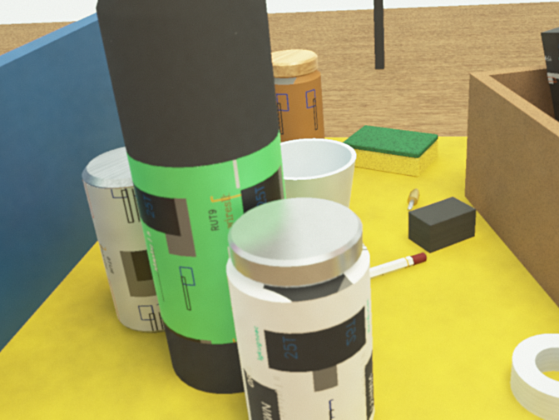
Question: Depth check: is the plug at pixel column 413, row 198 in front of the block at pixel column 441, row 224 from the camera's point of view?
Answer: No

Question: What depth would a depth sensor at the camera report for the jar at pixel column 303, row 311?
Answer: 31 cm

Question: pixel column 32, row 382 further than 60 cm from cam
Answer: No

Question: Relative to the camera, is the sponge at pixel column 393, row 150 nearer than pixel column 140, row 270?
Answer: No

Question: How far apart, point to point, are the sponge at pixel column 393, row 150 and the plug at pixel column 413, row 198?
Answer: 8 cm

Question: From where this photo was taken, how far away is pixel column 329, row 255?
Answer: 30 cm

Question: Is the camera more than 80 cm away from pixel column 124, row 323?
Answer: No

